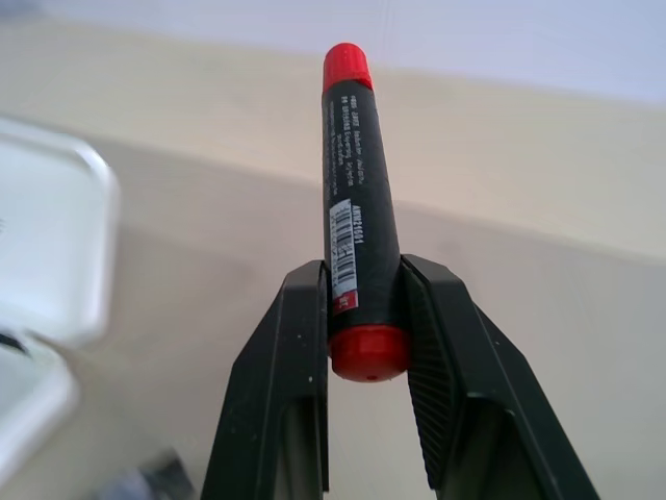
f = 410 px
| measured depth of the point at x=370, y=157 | 109 mm. |
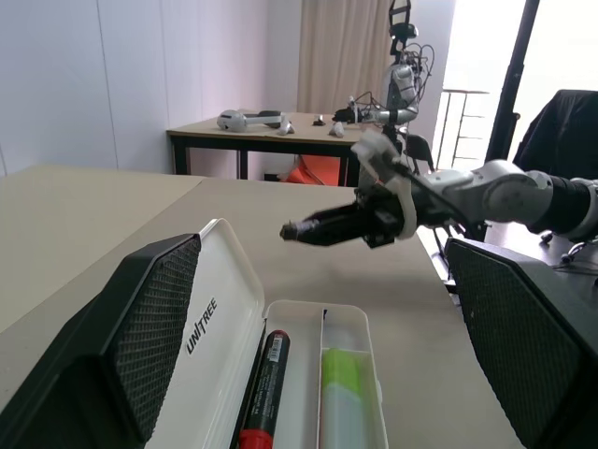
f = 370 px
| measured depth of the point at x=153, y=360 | 71 mm. |
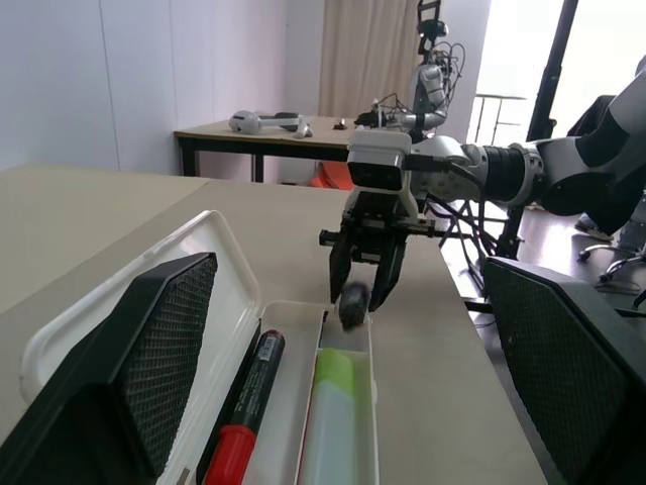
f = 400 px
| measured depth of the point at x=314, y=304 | 340 mm. |
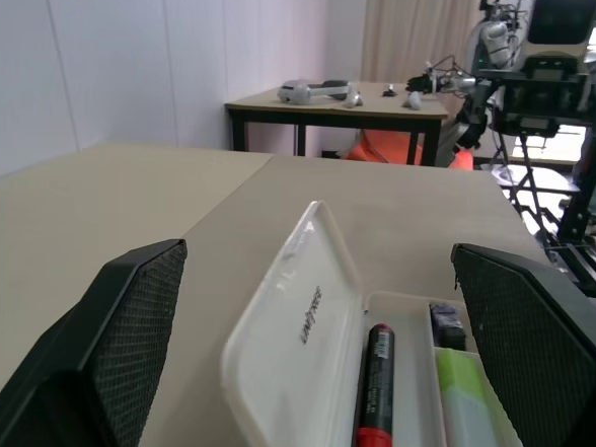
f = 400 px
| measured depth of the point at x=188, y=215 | 515 mm. |
